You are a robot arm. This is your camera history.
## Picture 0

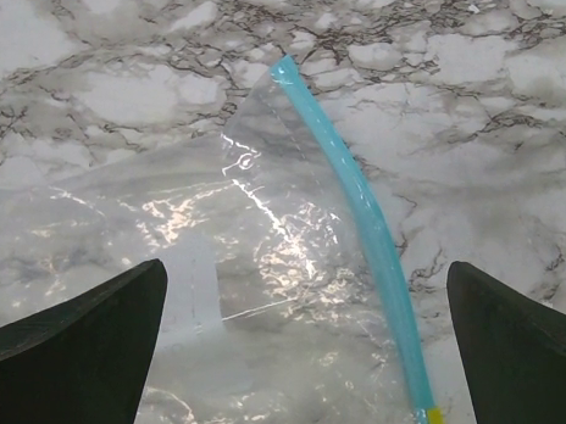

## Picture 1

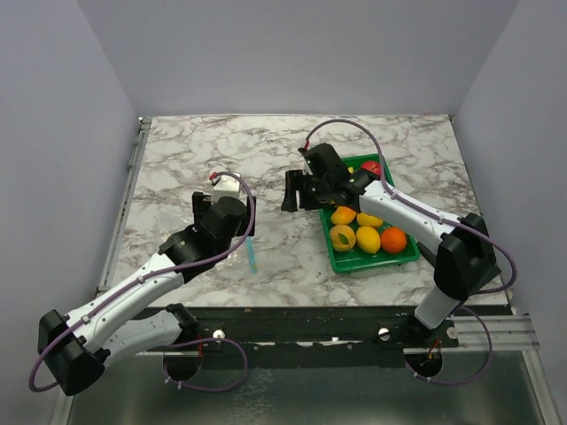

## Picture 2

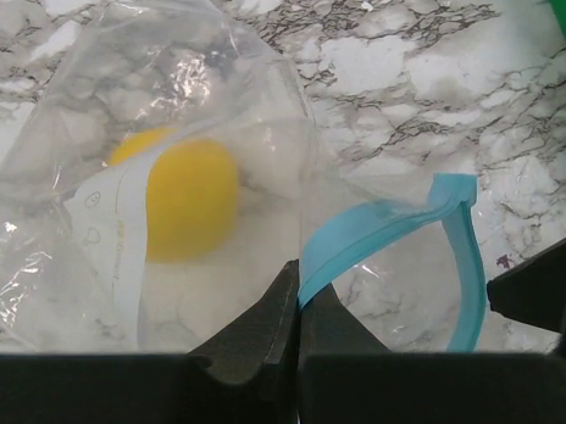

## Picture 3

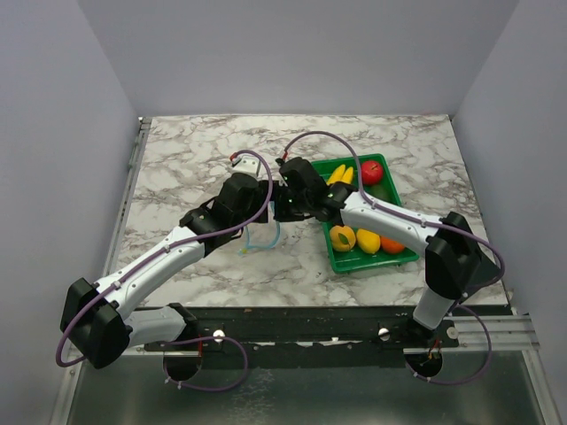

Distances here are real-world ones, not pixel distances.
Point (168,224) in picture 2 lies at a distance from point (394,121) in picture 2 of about 15.9 cm.
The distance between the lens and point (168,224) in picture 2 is 28.3 cm.
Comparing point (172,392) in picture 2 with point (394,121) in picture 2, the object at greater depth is point (394,121) in picture 2.
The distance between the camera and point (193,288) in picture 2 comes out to 31.7 cm.
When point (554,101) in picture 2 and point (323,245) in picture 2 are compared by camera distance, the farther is point (554,101) in picture 2.
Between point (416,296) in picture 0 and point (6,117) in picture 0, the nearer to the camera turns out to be point (416,296) in picture 0.
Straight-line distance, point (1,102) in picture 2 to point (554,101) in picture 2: 37.7 cm.
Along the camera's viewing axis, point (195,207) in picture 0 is 35.1 cm out.
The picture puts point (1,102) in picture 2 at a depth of 34.4 cm.
